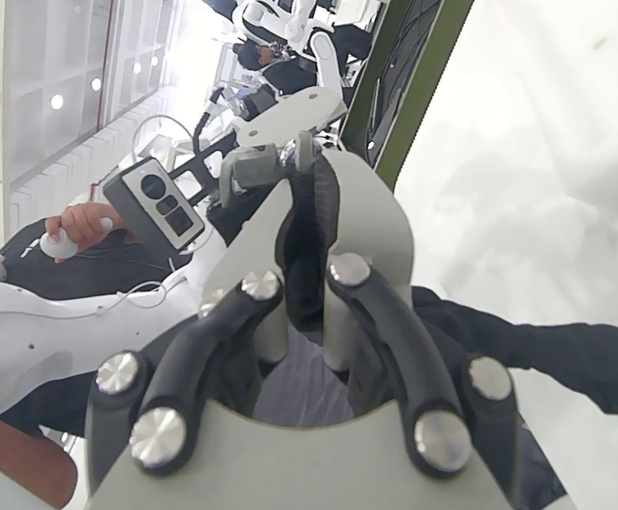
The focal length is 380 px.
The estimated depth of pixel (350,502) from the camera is 6 centimeters.
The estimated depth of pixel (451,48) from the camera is 59 centimeters.
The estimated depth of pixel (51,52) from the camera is 480 centimeters.
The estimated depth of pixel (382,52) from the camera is 88 centimeters.
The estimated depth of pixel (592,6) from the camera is 27 centimeters.
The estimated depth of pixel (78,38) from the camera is 521 centimeters.
